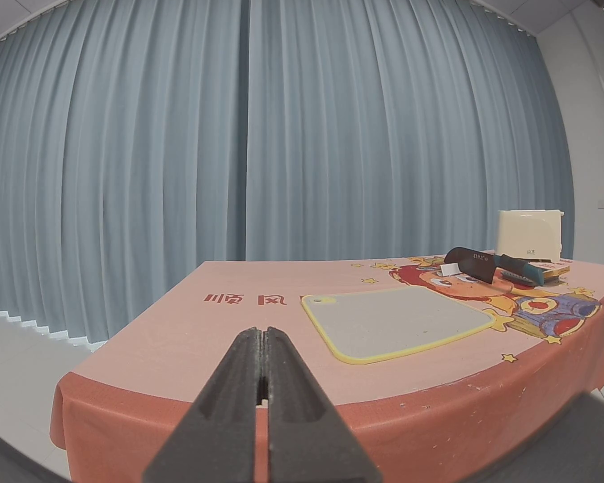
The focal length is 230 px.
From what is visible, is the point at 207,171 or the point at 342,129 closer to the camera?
the point at 207,171

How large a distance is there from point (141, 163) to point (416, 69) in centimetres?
180.0

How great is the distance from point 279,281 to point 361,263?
29.1 cm

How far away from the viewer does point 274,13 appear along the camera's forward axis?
102.7 centimetres

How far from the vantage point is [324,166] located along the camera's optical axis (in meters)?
1.17

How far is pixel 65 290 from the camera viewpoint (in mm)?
1013

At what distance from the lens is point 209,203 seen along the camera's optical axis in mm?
1099

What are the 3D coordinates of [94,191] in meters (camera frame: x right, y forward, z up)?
(-1.195, 0.985, 0.269)

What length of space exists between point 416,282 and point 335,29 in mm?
1512

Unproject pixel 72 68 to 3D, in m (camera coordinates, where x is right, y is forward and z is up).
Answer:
(-1.531, 0.816, 1.187)

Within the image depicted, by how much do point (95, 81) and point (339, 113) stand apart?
61.22 inches

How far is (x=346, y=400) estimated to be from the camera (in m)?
0.18

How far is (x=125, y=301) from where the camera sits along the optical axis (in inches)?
44.44

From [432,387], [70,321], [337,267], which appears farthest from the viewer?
[70,321]

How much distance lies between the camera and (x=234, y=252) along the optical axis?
45.29 inches

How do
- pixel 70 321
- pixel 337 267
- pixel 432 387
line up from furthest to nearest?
1. pixel 70 321
2. pixel 337 267
3. pixel 432 387

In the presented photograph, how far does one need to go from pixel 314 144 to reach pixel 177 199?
783mm

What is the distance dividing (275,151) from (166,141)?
0.60m

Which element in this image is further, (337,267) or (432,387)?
(337,267)

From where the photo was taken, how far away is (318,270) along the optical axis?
0.61m

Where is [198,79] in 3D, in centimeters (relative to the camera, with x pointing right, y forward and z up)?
(-53.7, 99.9, 89.1)

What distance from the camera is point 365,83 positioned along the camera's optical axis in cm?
117.7

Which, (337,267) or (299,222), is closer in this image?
(337,267)
